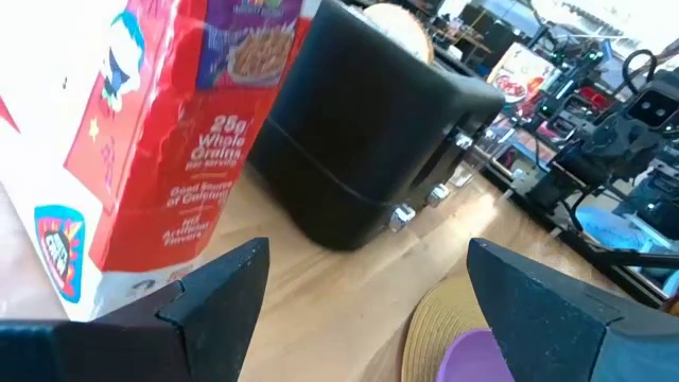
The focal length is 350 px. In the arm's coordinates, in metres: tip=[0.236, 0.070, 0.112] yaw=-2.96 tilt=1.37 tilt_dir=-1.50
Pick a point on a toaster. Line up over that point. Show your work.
Toaster: pixel (371, 127)
Spot straight below the gripper: below the picture
Offset right in the picture ≈ 0.021 m
Offset up in the picture ≈ 0.157 m
Picture right, in the arm's axes = (cos(yaw), sin(yaw)) = (cos(-2.96), sin(-2.96)) = (-0.984, -0.181)
Picture up, in the arm's axes = (-sin(yaw), cos(yaw)) = (0.181, -0.984)
Move = offset right × picture right + offset up × picture up = 0.021 × (-0.984, -0.181) + 0.157 × (0.181, -0.984) = (0.008, -0.158) m
Goal = tip + move = (0.236, 0.070) + (0.008, -0.158) = (0.244, -0.088) m
Length of the move = √(0.008² + (-0.158)²) = 0.158 m
Lined up before moving (within 0.02 m)? 0.158 ≥ 0.02, so no
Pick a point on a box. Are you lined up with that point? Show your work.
Box: pixel (160, 139)
Spot straight below the gripper: below the picture
Offset right in the picture ≈ -0.075 m
Offset up in the picture ≈ 0.022 m
Picture right, in the arm's axes = (cos(yaw), sin(yaw)) = (cos(-2.96), sin(-2.96)) = (-0.984, -0.181)
Picture up, in the arm's axes = (-sin(yaw), cos(yaw)) = (0.181, -0.984)
Move = offset right × picture right + offset up × picture up = -0.075 × (-0.984, -0.181) + 0.022 × (0.181, -0.984) = (0.078, -0.008) m
Goal = tip + move = (0.236, 0.070) + (0.078, -0.008) = (0.314, 0.062) m
Length of the move = √(0.078² + (-0.008)²) = 0.078 m
Lined up (within 0.02 m)? 0.078 ≥ 0.02, so no
